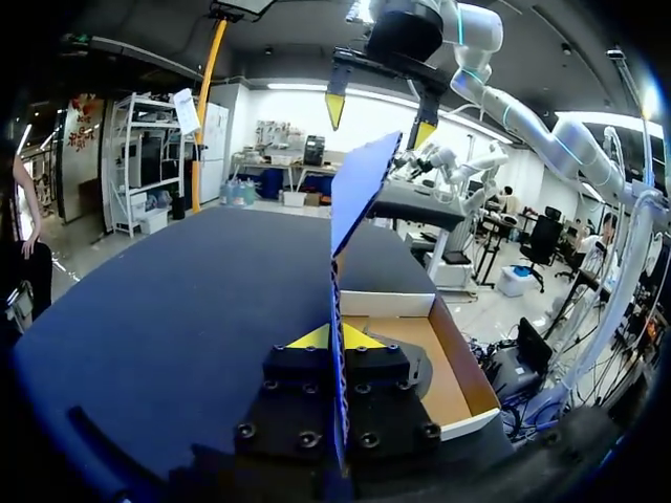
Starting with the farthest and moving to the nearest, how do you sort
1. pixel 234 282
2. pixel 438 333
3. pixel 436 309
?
pixel 234 282
pixel 436 309
pixel 438 333

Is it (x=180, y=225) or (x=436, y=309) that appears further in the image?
(x=180, y=225)

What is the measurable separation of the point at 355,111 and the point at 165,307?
5.016 metres

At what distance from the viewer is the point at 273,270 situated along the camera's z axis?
1.227 feet

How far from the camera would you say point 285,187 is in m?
4.485

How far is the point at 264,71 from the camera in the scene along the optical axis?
3507 mm

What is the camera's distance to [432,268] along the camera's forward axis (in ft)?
5.101

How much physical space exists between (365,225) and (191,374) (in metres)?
0.635

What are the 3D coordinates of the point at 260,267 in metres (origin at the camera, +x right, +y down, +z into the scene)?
(-0.137, 0.039, 0.377)

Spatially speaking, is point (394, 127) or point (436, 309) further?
point (394, 127)

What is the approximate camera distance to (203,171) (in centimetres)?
338.3

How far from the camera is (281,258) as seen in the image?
42.3 centimetres

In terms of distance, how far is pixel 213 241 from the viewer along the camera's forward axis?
450 millimetres

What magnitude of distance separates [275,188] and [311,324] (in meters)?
4.441

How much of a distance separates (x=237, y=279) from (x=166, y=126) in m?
3.463

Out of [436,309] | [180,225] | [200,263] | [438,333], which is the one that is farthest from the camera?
[180,225]

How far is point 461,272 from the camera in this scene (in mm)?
1684

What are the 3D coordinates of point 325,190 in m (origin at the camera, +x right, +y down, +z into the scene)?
(-0.241, -1.147, 4.446)

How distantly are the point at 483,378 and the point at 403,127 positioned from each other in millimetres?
5079

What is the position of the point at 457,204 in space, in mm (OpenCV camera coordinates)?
(1094, -374, 1780)

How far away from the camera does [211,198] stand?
150.33 inches

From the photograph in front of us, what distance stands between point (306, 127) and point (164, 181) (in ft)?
10.383

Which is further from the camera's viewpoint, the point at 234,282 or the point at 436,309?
the point at 234,282
